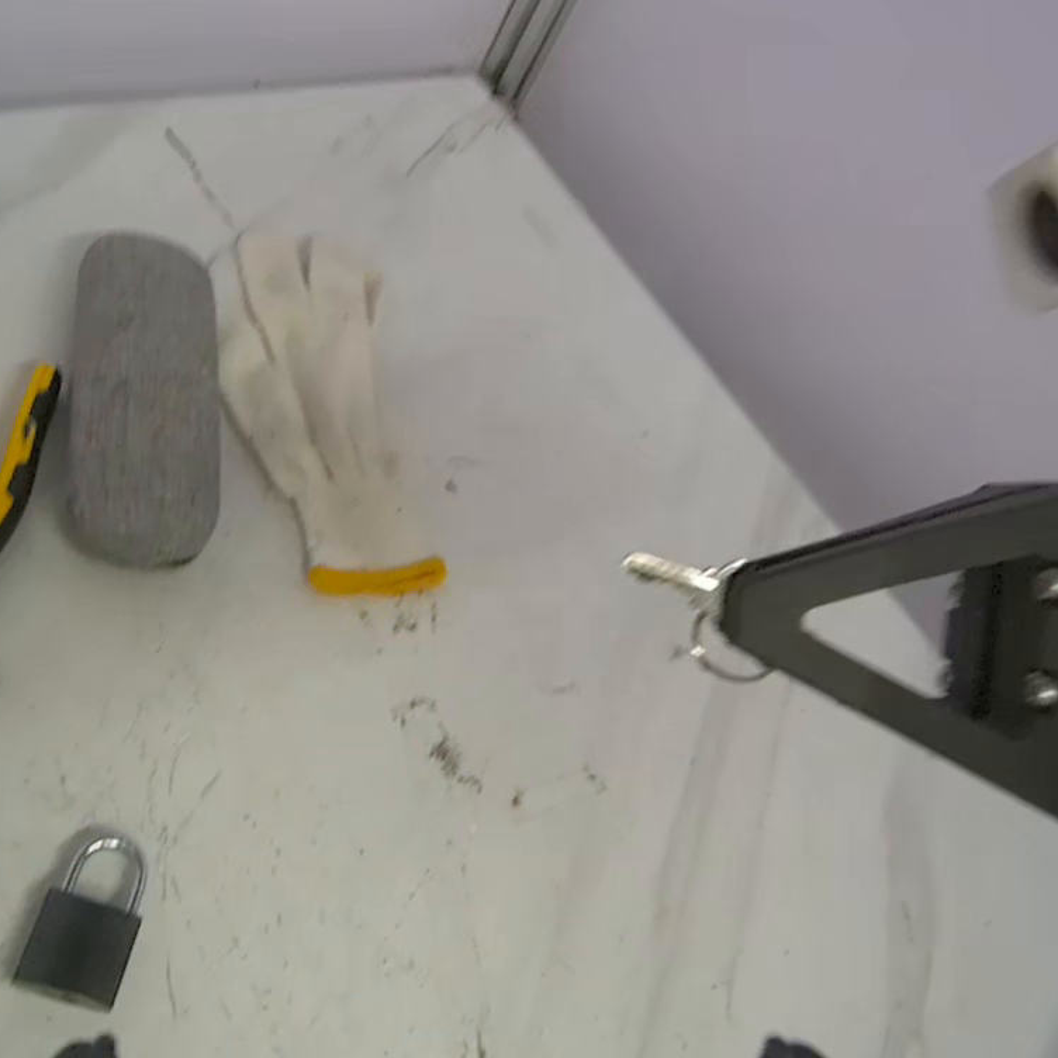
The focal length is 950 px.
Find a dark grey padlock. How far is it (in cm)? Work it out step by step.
Position in the image: (76, 944)
Edges: (40, 899), (138, 932)
Span in the image = sqrt((138 - 40)^2 + (932 - 899)^2) = 103 px
True span ≈ 3.3 cm
Depth = focal length * true span / span in the image = 950 * 3.3 / 103 = 30.4 cm
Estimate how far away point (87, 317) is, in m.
0.404
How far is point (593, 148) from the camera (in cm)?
73.1
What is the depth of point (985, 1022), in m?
0.472
